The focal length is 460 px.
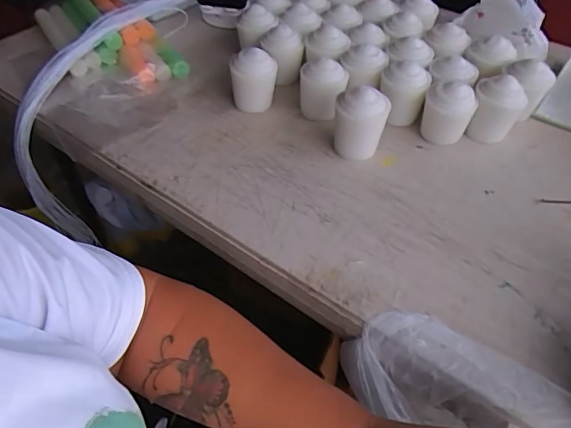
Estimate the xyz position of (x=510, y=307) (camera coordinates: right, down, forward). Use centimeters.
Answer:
(19.4, 8.1, 39.9)

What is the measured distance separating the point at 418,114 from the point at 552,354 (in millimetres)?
301

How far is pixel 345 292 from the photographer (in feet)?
1.327

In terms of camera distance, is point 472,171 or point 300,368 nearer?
point 300,368

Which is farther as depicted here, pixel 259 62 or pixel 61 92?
pixel 61 92

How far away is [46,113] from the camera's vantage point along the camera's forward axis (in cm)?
57.7

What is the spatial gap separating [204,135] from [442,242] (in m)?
0.292

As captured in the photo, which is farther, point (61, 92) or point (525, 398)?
point (61, 92)

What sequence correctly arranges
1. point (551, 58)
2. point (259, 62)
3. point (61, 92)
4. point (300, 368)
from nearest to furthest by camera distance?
point (300, 368)
point (259, 62)
point (61, 92)
point (551, 58)

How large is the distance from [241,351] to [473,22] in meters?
0.573

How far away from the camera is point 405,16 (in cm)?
62.0

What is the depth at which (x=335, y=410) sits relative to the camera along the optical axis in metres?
0.321

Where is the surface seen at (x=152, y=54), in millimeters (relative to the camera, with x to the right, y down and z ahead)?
(-179, -214, 616)

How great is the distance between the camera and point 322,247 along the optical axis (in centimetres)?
43.8

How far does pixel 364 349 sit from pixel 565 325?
0.170m

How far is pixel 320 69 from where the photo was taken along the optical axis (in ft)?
1.757

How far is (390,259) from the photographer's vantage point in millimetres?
430

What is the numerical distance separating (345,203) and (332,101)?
0.135 m

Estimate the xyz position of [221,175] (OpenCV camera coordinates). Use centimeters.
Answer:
(-7.0, -4.2, 50.1)

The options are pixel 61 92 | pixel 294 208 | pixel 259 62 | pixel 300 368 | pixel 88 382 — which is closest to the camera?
pixel 88 382

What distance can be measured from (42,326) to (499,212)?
419 mm

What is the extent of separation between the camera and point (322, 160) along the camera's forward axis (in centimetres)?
52.4

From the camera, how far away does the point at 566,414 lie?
1.113 feet
